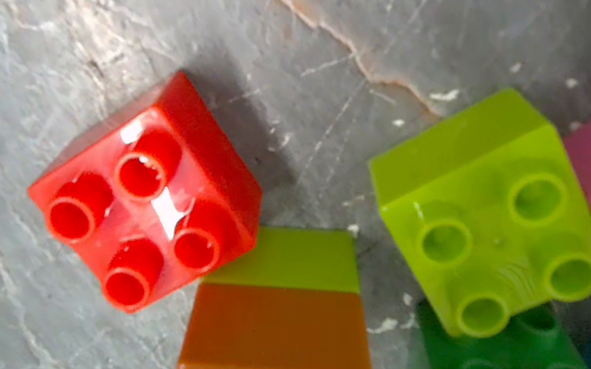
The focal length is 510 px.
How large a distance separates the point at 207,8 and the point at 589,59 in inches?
2.90

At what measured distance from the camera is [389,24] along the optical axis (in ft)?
0.316

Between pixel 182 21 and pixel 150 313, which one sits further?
pixel 150 313

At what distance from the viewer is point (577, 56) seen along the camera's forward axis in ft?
0.323

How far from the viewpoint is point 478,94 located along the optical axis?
0.102 meters

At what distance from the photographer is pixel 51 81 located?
10.2cm

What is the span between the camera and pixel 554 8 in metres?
0.094

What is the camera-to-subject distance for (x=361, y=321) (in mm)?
96

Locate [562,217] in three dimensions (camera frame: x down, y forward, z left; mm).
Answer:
(5, 92, -45)

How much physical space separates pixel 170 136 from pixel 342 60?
0.119ft

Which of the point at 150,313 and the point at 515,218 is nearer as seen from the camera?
the point at 515,218

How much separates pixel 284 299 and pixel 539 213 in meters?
0.046

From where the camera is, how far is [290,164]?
0.110 meters

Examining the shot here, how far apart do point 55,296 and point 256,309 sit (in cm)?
6.2

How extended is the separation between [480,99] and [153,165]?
0.212 ft

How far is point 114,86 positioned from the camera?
10.3 cm

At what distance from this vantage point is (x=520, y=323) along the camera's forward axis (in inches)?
4.56

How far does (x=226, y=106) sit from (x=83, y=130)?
0.105 ft

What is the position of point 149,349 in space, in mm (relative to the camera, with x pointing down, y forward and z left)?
(39, 135, 38)

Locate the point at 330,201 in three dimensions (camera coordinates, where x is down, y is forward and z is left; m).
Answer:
(0.003, 0.114, -0.007)
